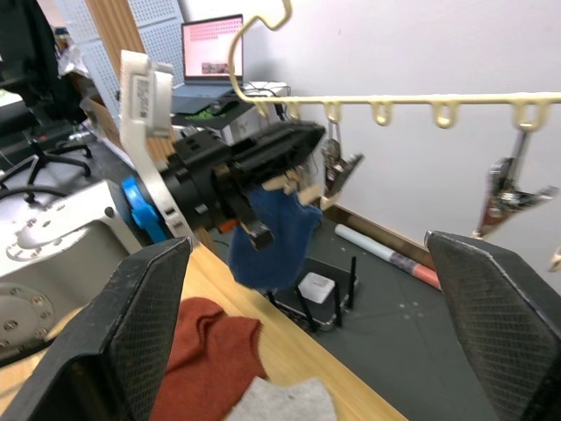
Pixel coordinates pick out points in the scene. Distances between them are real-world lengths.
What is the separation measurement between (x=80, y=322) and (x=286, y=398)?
0.305 m

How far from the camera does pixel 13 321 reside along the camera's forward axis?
182mm

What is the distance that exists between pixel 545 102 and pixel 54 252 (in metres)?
0.248

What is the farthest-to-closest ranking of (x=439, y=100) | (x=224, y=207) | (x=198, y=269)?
(x=198, y=269)
(x=224, y=207)
(x=439, y=100)

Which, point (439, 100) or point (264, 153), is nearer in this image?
point (439, 100)

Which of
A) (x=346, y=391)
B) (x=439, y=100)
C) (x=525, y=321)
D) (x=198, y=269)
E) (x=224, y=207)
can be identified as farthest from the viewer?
(x=198, y=269)

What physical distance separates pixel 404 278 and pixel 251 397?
1.019 m

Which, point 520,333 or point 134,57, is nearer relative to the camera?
point 520,333

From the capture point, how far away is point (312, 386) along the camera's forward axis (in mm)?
323

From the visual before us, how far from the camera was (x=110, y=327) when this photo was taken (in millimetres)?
61

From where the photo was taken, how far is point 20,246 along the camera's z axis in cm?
18.3

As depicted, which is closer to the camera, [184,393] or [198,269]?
[184,393]

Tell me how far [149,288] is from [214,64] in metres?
1.468

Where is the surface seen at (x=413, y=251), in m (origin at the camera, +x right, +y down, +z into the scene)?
(0.490, 0.159, 1.269)

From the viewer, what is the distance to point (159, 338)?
7.8 centimetres

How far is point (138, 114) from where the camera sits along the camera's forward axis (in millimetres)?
187

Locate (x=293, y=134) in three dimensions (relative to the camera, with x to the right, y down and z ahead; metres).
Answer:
(0.008, -0.051, 0.239)

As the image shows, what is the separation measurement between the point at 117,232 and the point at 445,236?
17.2 centimetres

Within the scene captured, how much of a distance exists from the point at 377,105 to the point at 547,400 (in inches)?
6.69

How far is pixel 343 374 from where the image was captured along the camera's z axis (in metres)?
0.333

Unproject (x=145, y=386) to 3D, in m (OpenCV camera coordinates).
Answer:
(-0.028, 0.037, 0.071)

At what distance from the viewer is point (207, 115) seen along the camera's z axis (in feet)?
3.708

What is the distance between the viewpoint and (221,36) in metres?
1.329
